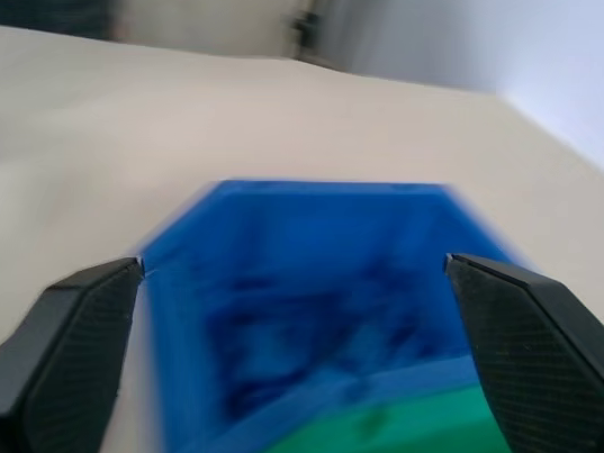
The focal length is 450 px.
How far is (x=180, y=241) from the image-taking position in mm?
195

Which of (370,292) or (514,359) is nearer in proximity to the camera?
(514,359)

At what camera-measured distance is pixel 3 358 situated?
0.057 metres

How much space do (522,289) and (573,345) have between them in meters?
0.013

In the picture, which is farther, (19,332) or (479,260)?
(479,260)

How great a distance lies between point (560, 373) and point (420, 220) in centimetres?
19.2

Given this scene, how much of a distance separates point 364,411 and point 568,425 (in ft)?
0.216

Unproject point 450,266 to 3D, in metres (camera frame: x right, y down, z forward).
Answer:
(0.035, 0.010, 0.106)

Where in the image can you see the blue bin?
(303, 247)

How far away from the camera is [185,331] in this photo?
0.506 feet

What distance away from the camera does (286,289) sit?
0.242 m

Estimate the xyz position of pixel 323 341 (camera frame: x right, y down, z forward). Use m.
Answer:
(0.011, 0.058, 0.225)

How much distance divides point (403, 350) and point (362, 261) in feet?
0.175

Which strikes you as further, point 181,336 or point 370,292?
point 370,292

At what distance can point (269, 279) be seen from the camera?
0.234 metres

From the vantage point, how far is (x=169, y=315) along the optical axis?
0.518ft

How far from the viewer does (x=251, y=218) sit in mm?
211

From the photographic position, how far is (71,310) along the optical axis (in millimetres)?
66
